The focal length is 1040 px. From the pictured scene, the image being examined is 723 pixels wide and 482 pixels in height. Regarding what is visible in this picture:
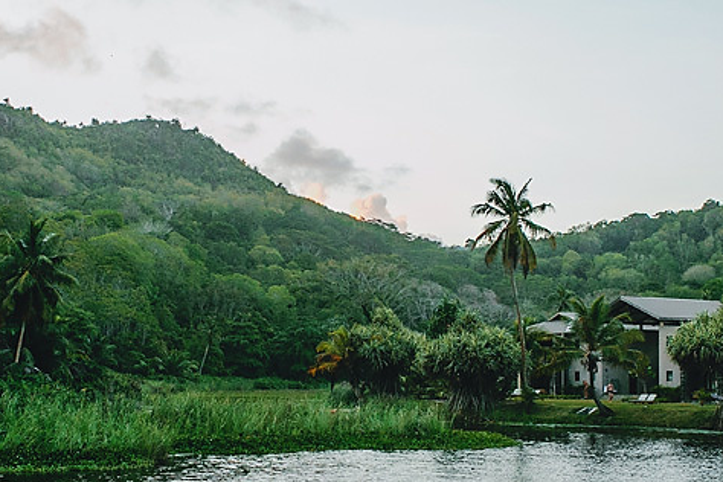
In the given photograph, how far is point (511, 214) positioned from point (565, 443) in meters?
17.2

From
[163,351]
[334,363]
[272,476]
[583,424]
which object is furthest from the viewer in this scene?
[163,351]

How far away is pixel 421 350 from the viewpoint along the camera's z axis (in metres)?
50.5

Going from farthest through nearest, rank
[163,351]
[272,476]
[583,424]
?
1. [163,351]
2. [583,424]
3. [272,476]

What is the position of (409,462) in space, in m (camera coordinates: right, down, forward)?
(1.45, 6.71, 31.14)

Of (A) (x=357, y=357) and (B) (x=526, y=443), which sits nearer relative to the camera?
(B) (x=526, y=443)

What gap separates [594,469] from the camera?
2983 cm

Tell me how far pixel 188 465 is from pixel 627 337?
112 feet

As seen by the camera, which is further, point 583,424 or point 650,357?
point 650,357

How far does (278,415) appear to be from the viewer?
3849cm

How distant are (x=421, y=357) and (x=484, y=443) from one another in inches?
483

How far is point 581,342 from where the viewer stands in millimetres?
53379

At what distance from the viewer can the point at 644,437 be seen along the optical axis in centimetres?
4313

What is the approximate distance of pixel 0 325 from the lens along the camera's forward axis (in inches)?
2030

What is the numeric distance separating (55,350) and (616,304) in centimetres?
3310

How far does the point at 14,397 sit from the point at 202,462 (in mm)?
7208

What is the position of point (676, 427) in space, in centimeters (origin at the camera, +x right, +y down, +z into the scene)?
(1374, 819, 4563)

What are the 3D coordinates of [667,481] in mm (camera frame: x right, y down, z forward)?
(7805, 6152, 26639)

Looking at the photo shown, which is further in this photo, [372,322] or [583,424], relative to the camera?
[372,322]

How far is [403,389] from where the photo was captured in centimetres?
5748

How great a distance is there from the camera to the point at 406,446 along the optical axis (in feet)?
120

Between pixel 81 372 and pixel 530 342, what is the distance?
26.8m

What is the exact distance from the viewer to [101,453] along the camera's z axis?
92.7ft
